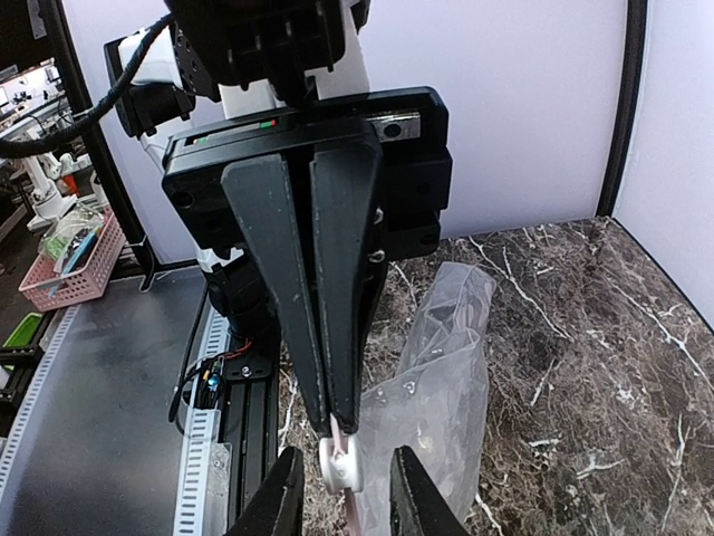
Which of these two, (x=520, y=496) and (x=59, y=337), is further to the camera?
(x=59, y=337)

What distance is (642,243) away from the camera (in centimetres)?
63.7

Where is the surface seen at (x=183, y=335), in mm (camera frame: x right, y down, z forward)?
(-268, 110, 585)

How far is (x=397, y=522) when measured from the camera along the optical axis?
0.079 m

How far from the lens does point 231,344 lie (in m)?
0.555

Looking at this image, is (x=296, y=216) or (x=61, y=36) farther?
(x=61, y=36)

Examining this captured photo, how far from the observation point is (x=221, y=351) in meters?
0.551

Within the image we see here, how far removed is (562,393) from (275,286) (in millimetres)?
471

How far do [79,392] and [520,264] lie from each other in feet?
2.581

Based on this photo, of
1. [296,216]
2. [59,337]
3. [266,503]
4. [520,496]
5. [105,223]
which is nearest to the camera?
[266,503]

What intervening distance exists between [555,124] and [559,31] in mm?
182

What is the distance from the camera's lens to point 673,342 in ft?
1.432

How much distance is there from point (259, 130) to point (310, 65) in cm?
3.7

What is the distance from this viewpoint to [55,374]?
1.763 ft

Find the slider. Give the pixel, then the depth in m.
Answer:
(343, 462), 0.089 m

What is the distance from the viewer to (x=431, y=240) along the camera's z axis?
5.90 inches

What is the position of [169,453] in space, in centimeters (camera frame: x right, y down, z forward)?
(-23.1, 24.1, 42.2)

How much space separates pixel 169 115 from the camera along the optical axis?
0.395 m
